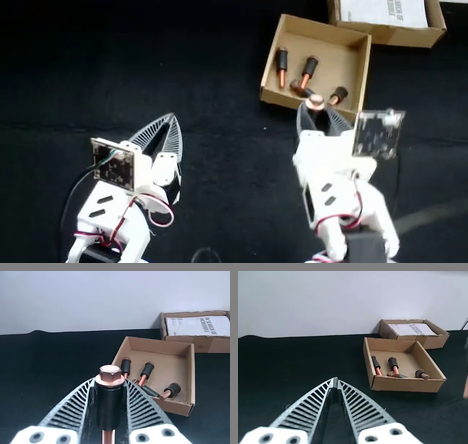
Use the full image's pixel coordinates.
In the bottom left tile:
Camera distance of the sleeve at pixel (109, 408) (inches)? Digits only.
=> 4.8
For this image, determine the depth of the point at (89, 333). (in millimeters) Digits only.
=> 505
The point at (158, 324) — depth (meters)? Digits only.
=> 0.477
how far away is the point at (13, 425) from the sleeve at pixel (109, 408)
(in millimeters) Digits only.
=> 274
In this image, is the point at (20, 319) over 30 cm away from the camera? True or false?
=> true
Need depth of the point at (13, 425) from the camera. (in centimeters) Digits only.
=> 30.1
